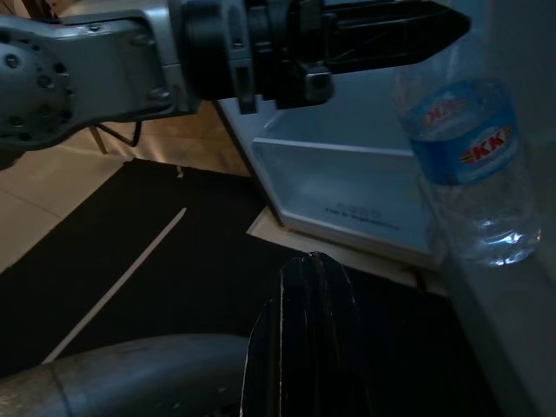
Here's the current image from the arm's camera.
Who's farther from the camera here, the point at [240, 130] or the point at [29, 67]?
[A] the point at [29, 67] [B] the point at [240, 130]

B

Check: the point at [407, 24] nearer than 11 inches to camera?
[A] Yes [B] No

A

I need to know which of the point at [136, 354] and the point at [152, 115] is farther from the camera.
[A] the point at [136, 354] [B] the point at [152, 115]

A

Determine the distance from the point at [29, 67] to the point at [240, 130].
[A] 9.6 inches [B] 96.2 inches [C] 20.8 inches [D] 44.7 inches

C

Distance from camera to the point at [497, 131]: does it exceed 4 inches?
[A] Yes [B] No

A

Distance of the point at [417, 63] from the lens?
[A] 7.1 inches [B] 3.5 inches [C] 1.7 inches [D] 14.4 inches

A

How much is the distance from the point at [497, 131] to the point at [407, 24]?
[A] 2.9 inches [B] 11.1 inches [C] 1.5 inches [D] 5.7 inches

A

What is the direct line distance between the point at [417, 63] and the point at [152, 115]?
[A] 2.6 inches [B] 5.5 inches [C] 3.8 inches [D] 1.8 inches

B

